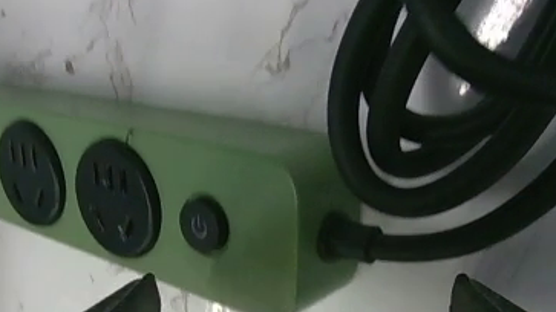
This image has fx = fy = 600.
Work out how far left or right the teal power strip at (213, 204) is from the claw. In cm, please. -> Around 2.3 cm to the left.
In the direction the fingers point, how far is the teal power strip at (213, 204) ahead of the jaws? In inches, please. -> Something like 0.8 in.
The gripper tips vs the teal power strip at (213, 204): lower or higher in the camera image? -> In the camera image, the gripper tips appear lower than the teal power strip at (213, 204).
